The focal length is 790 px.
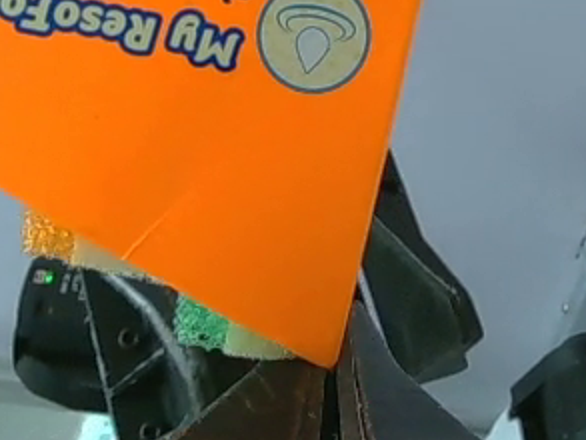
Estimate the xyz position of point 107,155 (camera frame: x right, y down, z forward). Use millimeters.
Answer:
(-23, -8, 98)

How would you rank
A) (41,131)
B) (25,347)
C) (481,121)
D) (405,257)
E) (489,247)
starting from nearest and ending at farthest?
(41,131) → (405,257) → (25,347) → (481,121) → (489,247)

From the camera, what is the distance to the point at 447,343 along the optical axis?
0.20m

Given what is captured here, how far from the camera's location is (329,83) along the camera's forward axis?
0.10m

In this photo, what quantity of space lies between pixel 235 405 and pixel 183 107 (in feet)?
0.12

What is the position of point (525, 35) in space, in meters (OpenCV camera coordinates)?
(0.181, -0.144, 0.604)

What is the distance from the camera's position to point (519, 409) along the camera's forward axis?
0.43 metres

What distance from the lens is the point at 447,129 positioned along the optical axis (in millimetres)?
644

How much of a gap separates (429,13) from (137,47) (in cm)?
53.4

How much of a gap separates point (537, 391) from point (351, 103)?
1.189 feet

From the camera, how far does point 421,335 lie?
21.1 centimetres

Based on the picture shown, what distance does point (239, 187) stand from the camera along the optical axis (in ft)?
0.33

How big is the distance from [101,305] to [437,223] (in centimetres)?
47.2

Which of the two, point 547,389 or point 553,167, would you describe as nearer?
point 547,389

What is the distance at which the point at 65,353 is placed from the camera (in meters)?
0.33

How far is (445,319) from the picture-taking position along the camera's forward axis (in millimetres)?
199

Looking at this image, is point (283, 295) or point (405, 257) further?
point (405, 257)

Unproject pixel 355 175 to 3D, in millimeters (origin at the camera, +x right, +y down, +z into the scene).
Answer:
(8, -6, 100)

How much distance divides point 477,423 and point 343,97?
74.2 cm

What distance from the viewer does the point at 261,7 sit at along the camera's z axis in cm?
9.5

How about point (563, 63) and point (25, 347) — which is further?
point (563, 63)

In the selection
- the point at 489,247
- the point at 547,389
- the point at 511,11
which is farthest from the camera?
the point at 489,247

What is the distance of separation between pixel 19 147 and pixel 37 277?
252 mm
